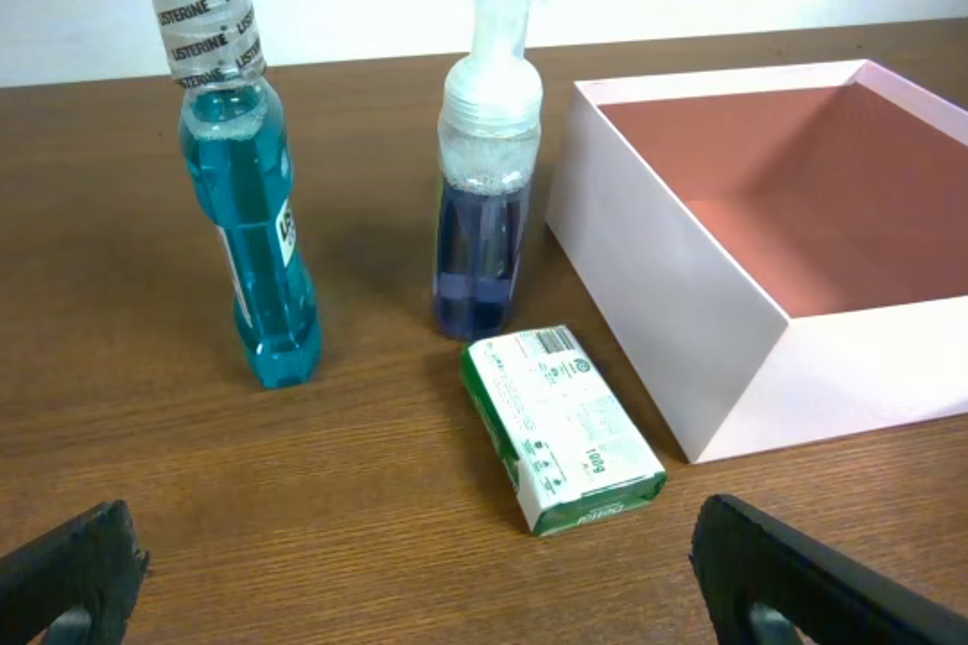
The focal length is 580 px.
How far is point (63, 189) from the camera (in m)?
0.416
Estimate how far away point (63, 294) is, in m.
0.339
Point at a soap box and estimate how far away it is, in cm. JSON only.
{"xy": [587, 472], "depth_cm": 22.7}
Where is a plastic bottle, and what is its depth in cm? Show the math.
Position in the image: (490, 110)
Edge pixels: (441, 167), (532, 172)
Size in pixels = √((532 - 441)² + (172 - 167)²) = 91 px
Real size ≈ 4.0 cm
Distance from the camera = focal length × real size / size in pixels = 580 × 4.0 / 91 = 25.5 cm
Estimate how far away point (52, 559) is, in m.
0.074
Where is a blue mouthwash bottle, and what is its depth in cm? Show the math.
Position in the image: (232, 124)
Edge pixels: (198, 197), (291, 180)
Size in pixels = √((291 - 198)² + (197 - 180)²) = 95 px
Real size ≈ 3.4 cm
Distance from the camera = focal length × real size / size in pixels = 580 × 3.4 / 95 = 20.8 cm
